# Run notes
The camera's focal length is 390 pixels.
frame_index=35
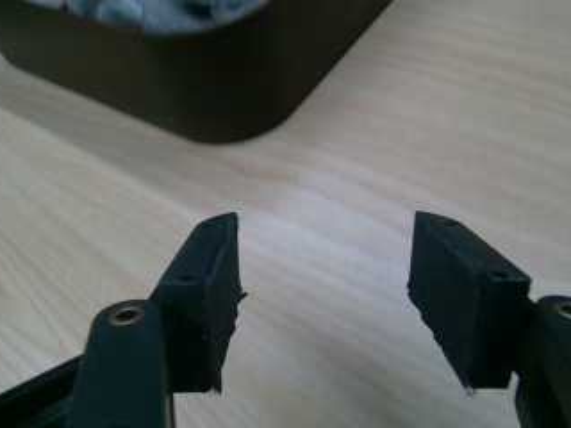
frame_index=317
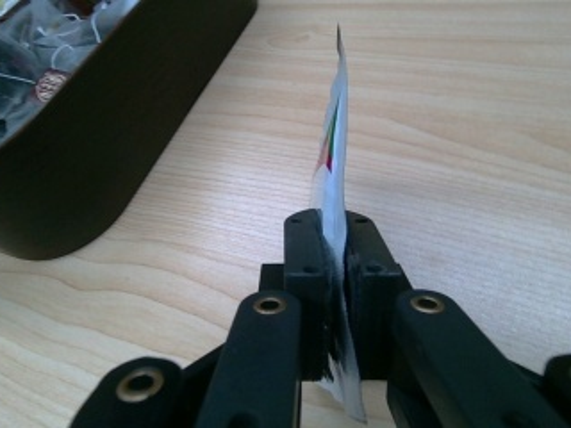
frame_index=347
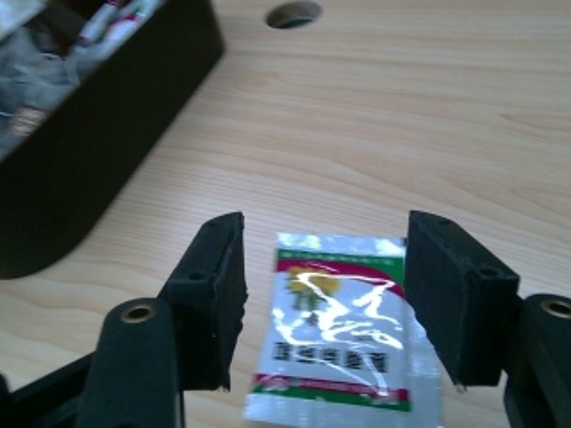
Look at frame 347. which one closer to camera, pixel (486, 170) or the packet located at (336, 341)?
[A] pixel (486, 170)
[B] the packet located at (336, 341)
B
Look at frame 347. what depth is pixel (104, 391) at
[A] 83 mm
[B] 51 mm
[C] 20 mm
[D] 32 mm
B
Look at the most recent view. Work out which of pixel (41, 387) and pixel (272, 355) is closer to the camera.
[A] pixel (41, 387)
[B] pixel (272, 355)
A
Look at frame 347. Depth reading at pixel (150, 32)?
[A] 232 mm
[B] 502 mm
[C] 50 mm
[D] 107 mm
A
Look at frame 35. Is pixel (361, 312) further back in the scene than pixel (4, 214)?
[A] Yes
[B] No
B
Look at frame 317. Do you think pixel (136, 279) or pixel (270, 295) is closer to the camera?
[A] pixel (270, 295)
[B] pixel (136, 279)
A
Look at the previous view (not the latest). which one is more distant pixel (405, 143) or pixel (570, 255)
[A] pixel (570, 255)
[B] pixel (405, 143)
B
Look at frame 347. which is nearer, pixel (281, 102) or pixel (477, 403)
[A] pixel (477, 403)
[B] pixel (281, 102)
A
